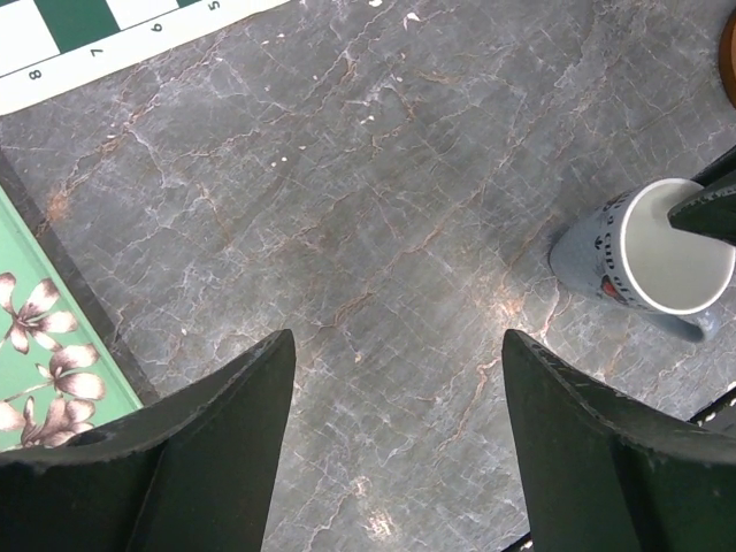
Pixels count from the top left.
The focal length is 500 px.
Input: Could you tell me how far apart point (473, 181) and point (90, 282) really are (cm)? A rough figure will do.
Output: 24 cm.
Input: What's the depth to point (473, 181) (cm)? A rough figure will do.
Output: 32 cm.
Input: Which is farther out, point (407, 391) or point (634, 238)?
Output: Point (407, 391).
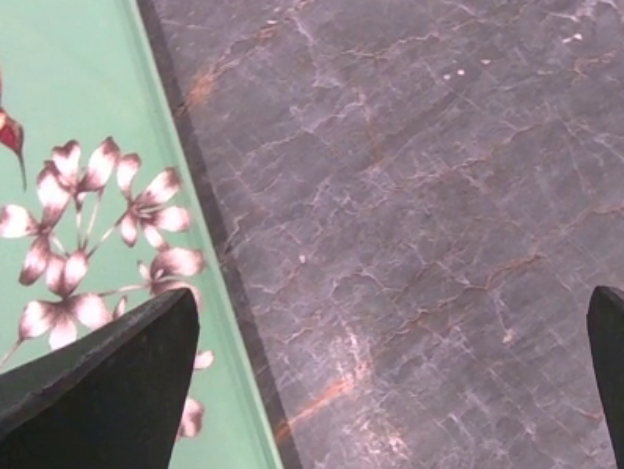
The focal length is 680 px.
Input: Could you tell me how far apart point (352, 446) and point (365, 158) really are (cm)? A rough figure will do.
Output: 14 cm.
Input: What's the depth to point (352, 446) (cm)? A rough figure will do.
Output: 33 cm.
Input: Which is farther out, point (143, 337) or point (365, 158)?
Output: Point (365, 158).
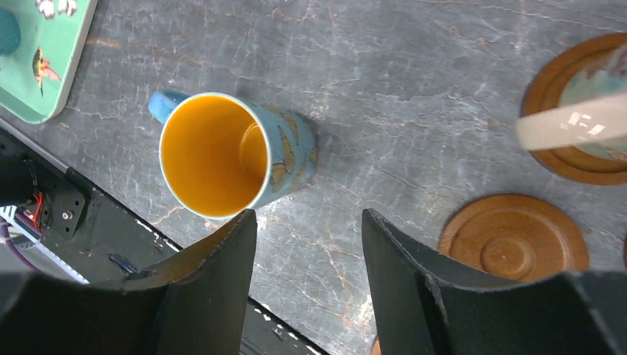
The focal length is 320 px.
Input: Could you tell me how far apart point (314, 274) and point (472, 97) really are (cm)? A rough figure will do.
Output: 22 cm.
Input: What's the depth to point (551, 233) (cm)? A rough figure will do.
Output: 25 cm.
Input: Which is farther out, point (435, 279) or point (314, 274)?
Output: Point (314, 274).
